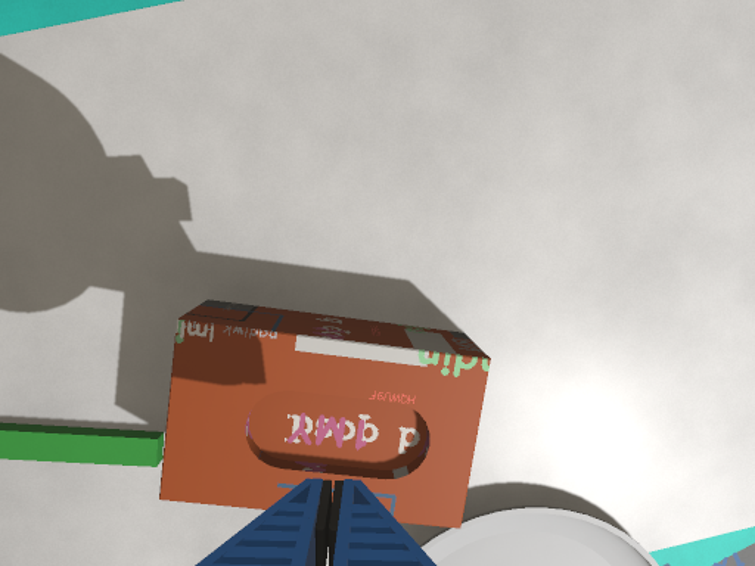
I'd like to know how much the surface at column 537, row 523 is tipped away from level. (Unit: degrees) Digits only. 17
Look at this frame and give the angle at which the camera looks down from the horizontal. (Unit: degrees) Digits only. 81
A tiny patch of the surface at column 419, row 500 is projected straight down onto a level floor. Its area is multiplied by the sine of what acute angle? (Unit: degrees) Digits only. 90
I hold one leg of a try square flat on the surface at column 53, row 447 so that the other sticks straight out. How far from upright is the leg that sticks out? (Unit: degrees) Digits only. 0
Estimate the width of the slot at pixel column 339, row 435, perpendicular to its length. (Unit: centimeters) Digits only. 3
